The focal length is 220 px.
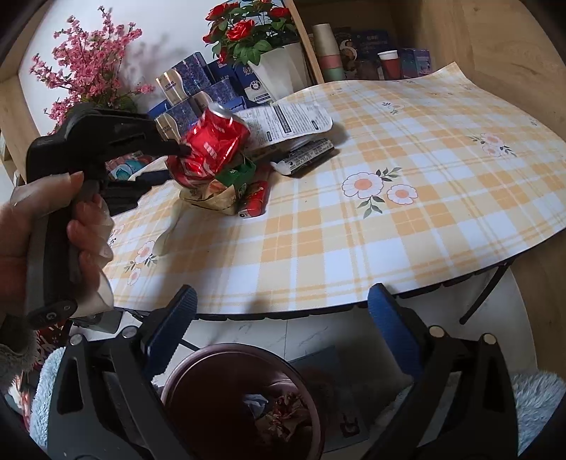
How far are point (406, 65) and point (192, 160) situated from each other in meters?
0.726

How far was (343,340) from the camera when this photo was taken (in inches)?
21.00

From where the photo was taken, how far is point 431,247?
122 mm

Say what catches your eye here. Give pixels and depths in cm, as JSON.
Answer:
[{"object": "green wrapper", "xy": [237, 173], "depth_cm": 21.1}, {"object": "gold wrapper", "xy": [212, 199], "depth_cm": 20.4}, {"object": "can", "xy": [209, 149], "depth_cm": 22.1}, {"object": "black pack", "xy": [307, 155], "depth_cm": 22.3}, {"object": "dark brown bin", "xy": [184, 381], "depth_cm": 26.9}, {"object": "printed leaflet", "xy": [286, 120], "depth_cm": 25.7}]

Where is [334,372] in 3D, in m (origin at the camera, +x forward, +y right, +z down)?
(0.468, 0.134, 0.383)

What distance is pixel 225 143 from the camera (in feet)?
0.718

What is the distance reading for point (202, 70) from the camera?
0.633 metres

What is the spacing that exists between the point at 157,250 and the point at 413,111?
1.401ft

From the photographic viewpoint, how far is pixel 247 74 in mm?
701

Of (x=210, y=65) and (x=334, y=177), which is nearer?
(x=334, y=177)

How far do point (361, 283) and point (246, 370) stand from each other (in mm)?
333

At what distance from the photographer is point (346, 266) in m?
0.138

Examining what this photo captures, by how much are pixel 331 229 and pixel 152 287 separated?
18.4cm

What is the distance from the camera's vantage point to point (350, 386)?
43.1cm

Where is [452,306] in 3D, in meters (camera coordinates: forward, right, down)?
(0.459, 0.490, 0.231)

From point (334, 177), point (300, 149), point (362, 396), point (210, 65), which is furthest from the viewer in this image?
point (210, 65)

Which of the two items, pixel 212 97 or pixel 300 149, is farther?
pixel 212 97

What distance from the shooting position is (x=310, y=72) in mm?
540
